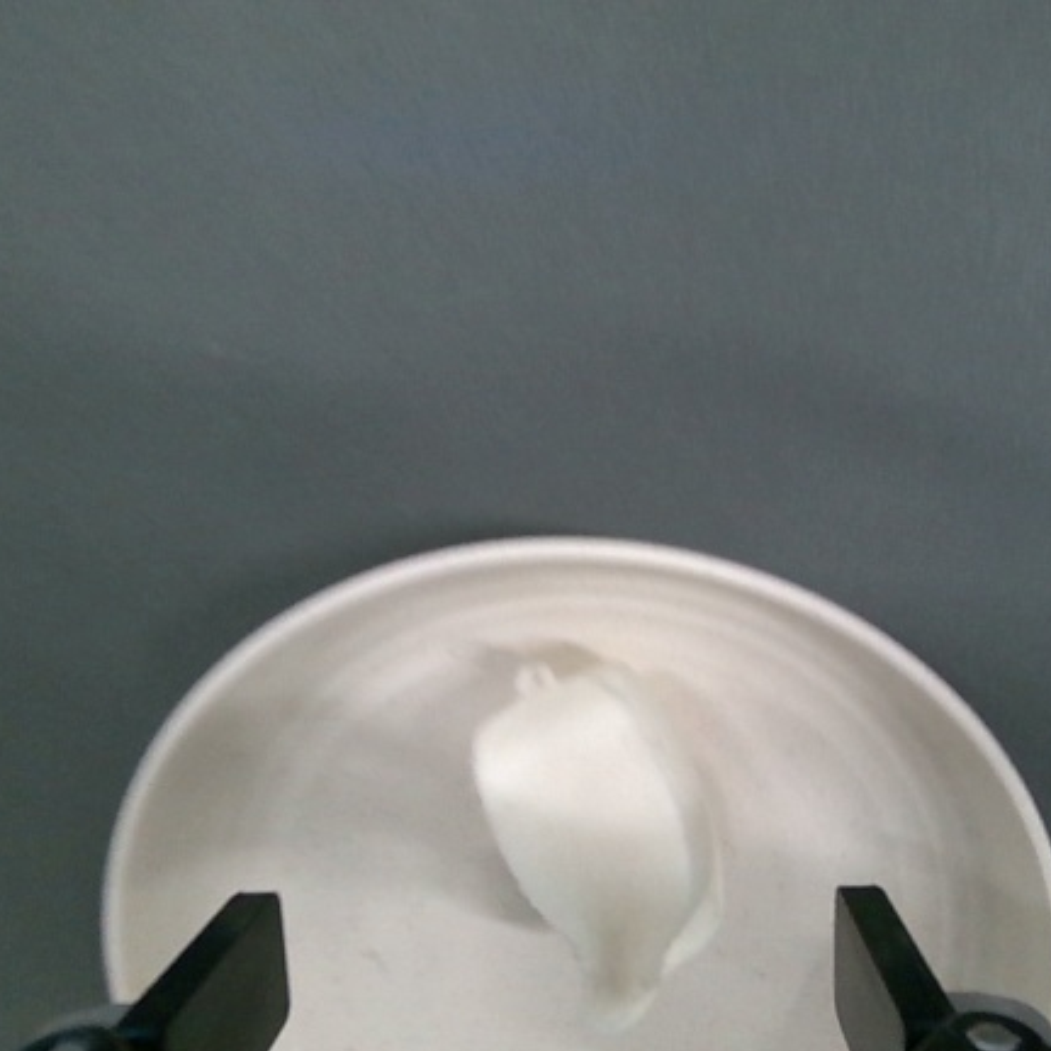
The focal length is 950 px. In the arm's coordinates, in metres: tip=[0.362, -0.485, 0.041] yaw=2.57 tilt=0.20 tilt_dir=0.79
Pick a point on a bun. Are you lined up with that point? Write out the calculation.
Bun: pixel (594, 840)
Where the gripper would land: (580, 844)
Gap right in the picture ≈ 0.003 m
Gap up in the picture ≈ 0.001 m
Picture right, in the arm's axes = (cos(yaw), sin(yaw)) = (cos(2.57), sin(2.57)) = (-0.841, 0.541)
Picture up, in the arm's axes = (-sin(yaw), cos(yaw)) = (-0.541, -0.841)
Move = gap right · picture right + gap up · picture up = 0.003 · (-0.841, 0.541) + 0.001 · (-0.541, -0.841) = (-0.003, 0.001) m
Goal = tip + move = (0.362, -0.485) + (-0.003, 0.001) = (0.359, -0.484) m
Distance to move = √((-0.003)² + 0.001²) = 0.003 m
Lined up (within 0.02 m)? 0.003 < 0.02, so yes
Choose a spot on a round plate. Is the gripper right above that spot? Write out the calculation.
Round plate: pixel (327, 706)
Where the gripper would land: (580, 844)
Gap right in the picture ≈ -0.050 m
Gap up in the picture ≈ 0.032 m
Picture right, in the arm's axes = (cos(yaw), sin(yaw)) = (cos(2.57), sin(2.57)) = (-0.841, 0.541)
Picture up, in the arm's axes = (-sin(yaw), cos(yaw)) = (-0.541, -0.841)
Move = gap right · picture right + gap up · picture up = -0.050 · (-0.841, 0.541) + 0.032 · (-0.541, -0.841) = (0.025, -0.054) m
Goal = tip + move = (0.362, -0.485) + (0.025, -0.054) = (0.387, -0.539) m
Distance to move = √(0.025² + (-0.054)²) = 0.060 m
Lined up (within 0.02 m)? 0.060 ≥ 0.02, so no
